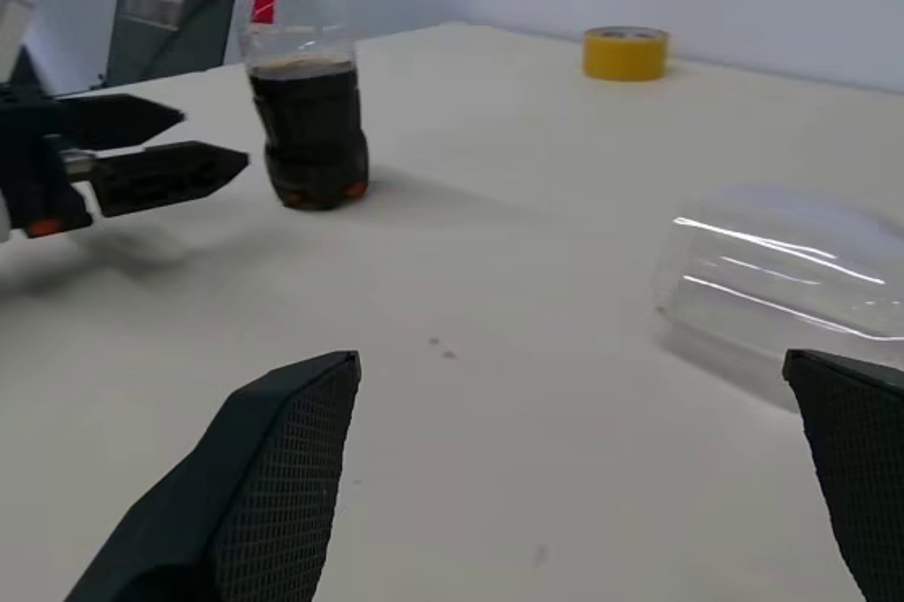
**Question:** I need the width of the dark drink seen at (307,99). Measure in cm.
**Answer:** Somewhere near 5.1 centimeters.

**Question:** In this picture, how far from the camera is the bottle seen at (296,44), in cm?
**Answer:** The bottle seen at (296,44) sits about 33.0 centimeters away.

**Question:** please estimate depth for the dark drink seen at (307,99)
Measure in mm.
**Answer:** Approximately 335 millimeters.

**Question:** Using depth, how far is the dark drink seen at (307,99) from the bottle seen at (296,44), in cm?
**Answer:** About 2.8 centimeters.

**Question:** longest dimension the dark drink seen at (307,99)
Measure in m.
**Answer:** Around 0.080 meters long.

